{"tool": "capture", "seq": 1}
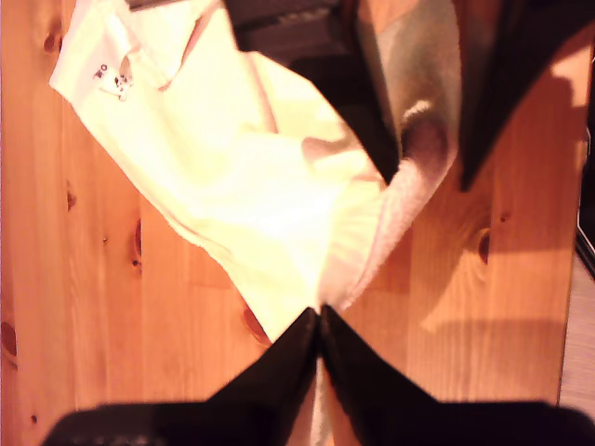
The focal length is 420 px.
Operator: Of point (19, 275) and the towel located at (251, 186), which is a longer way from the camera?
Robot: point (19, 275)
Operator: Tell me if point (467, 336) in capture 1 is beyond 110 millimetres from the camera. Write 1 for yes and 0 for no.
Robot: 1
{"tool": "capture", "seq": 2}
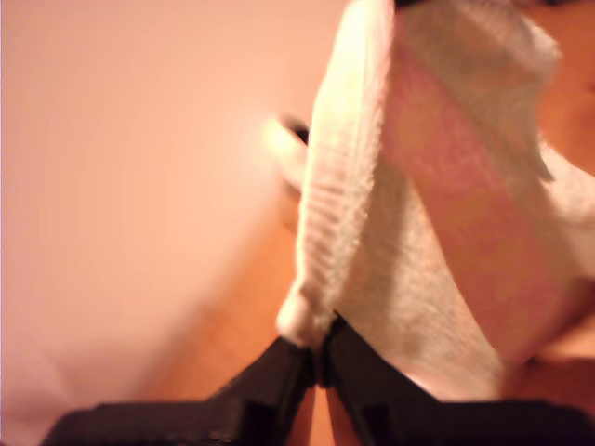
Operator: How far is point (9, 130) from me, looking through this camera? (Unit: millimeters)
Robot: 355
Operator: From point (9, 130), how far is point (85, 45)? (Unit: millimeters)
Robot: 98
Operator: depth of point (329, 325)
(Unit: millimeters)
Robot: 114
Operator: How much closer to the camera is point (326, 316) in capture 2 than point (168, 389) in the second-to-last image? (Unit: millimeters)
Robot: 258
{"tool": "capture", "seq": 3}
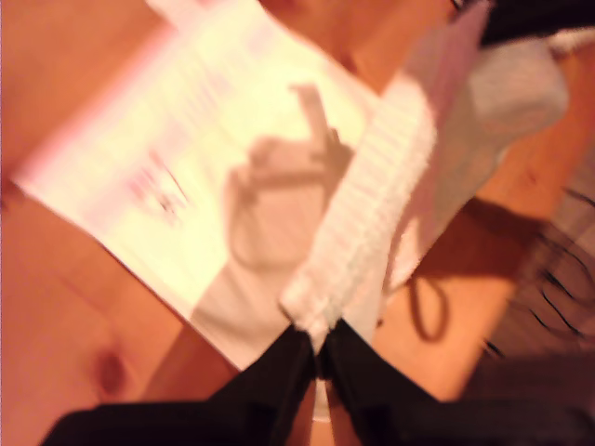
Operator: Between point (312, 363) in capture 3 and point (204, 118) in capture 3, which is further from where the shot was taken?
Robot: point (204, 118) in capture 3
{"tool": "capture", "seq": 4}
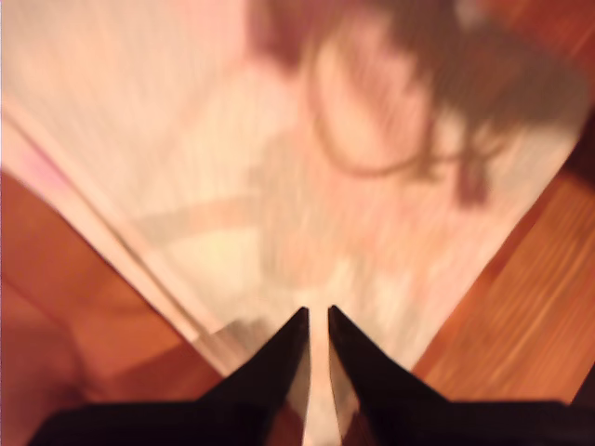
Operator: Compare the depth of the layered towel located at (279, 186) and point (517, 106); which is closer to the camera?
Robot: layered towel located at (279, 186)
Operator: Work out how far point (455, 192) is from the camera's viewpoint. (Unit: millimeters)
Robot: 225
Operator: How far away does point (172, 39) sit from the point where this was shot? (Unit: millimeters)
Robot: 185
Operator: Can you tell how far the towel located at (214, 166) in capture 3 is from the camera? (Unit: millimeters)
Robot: 308
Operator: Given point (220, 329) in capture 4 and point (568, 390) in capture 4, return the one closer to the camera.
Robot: point (220, 329) in capture 4
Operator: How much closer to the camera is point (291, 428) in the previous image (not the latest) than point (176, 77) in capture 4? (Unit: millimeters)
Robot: 97
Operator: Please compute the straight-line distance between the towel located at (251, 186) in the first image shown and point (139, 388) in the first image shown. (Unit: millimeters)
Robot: 222
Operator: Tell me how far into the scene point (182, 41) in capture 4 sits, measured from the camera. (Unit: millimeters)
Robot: 186
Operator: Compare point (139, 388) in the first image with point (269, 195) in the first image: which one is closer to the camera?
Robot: point (269, 195) in the first image
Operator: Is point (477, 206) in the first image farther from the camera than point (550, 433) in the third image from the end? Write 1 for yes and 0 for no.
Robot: 1
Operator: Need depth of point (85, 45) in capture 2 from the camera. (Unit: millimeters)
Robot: 370
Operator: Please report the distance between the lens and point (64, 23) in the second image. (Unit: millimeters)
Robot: 360
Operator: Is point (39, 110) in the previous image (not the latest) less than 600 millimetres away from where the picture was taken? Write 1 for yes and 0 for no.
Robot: 1
